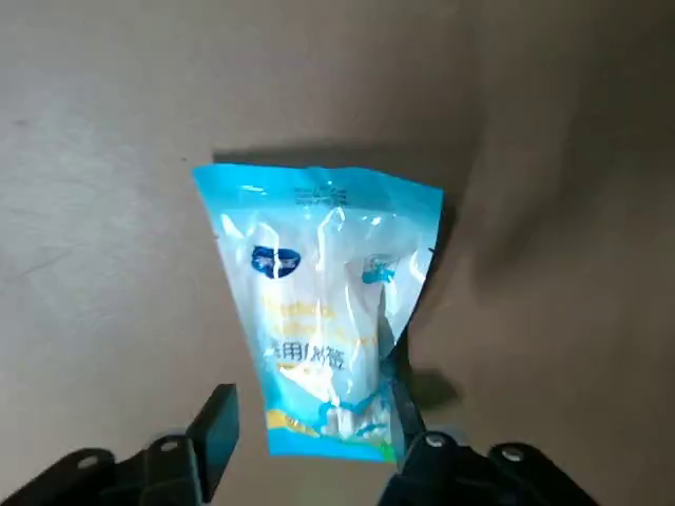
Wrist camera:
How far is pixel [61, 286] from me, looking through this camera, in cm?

about 20 cm

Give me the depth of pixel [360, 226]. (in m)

about 0.16 m

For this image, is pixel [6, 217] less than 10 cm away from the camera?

no

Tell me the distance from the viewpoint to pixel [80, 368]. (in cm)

about 23 cm

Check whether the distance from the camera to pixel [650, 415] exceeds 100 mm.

yes

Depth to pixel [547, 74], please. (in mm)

about 143 mm

